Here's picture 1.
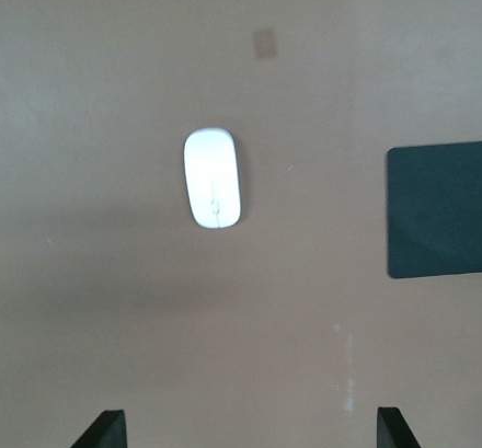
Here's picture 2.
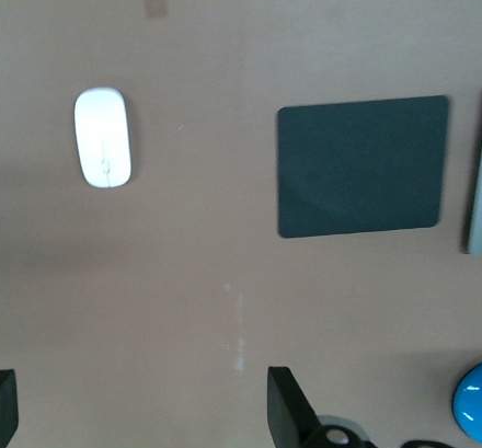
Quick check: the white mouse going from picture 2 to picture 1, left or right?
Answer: right
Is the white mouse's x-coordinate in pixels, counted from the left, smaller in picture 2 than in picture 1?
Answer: yes
